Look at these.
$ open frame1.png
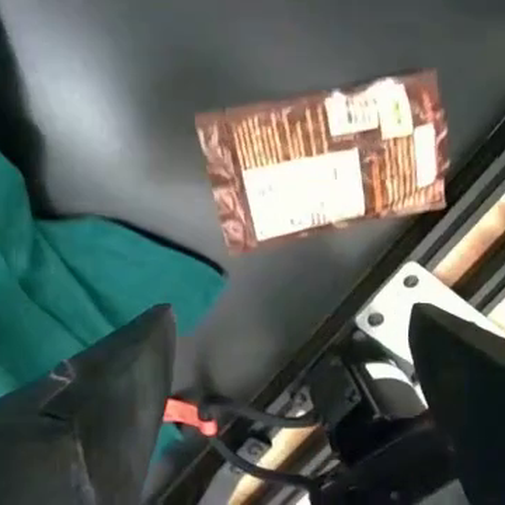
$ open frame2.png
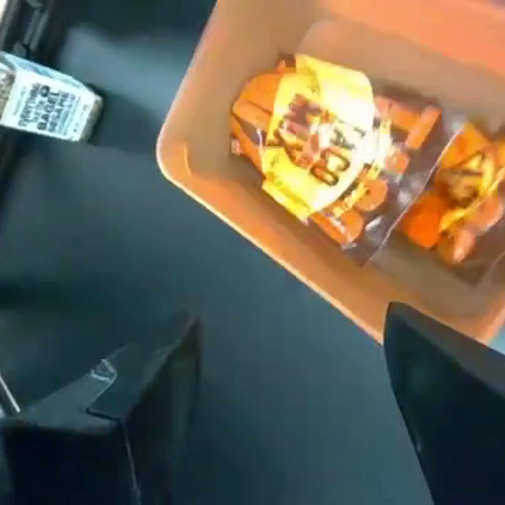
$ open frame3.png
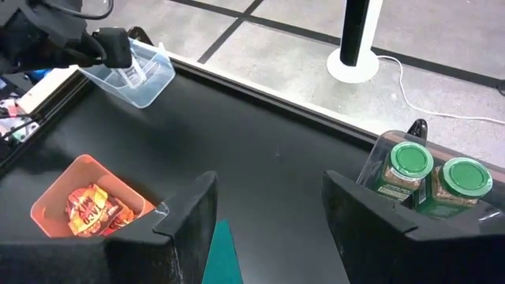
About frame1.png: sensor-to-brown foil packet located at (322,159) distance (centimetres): 24.8
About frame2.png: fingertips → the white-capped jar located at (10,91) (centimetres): 30.3
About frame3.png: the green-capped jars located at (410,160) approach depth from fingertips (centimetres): 17.0
